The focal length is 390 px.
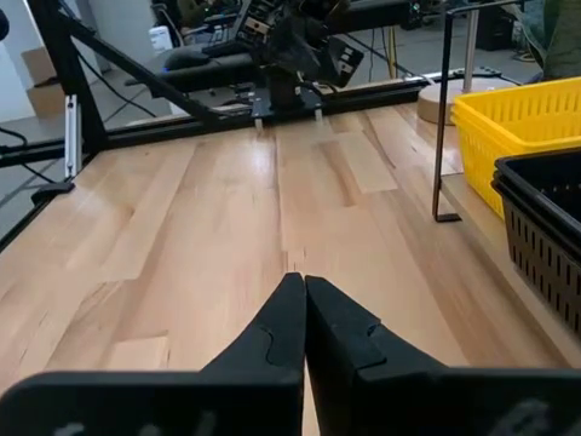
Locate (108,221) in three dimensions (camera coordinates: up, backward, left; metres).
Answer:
(-0.004, -0.477, 0.227)

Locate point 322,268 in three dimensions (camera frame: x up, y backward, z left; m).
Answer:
(-0.044, -0.350, -0.028)

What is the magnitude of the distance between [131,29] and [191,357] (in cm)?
464.5

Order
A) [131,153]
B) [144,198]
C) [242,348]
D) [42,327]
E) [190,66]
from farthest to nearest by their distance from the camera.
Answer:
[190,66] > [131,153] > [144,198] > [42,327] > [242,348]

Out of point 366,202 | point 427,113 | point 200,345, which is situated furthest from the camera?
point 427,113

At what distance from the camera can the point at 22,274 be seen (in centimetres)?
39.7

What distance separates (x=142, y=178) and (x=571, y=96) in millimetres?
517

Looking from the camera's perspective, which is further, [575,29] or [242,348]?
[575,29]

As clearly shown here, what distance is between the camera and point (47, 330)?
1.045 feet

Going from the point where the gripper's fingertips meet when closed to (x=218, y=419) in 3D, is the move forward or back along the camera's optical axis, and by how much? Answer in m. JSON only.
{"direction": "back", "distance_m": 0.074}

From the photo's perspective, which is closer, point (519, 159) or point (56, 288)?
point (519, 159)

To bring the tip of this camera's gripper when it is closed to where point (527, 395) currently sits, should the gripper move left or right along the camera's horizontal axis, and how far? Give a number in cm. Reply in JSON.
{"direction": "right", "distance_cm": 1.7}

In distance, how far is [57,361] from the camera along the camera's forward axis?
28.7cm

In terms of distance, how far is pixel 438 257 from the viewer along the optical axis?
0.343 m

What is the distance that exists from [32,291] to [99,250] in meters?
0.076

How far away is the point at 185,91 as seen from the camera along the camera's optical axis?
104.1 cm

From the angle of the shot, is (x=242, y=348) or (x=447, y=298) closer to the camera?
(x=242, y=348)

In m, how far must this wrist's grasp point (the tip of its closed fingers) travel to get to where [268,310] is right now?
0.030

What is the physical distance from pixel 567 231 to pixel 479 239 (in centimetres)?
13.0

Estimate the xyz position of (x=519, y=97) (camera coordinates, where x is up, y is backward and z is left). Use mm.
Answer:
(95, -321, -181)

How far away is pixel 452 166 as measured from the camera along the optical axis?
482 millimetres

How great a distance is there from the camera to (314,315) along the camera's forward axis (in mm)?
84

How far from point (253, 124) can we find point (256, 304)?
476 mm

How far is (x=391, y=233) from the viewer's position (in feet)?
1.248

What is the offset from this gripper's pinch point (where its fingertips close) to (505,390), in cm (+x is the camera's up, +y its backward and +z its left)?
(0.3, 7.3, -1.5)

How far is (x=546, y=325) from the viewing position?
0.721 ft

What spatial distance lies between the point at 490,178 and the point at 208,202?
31.3 centimetres
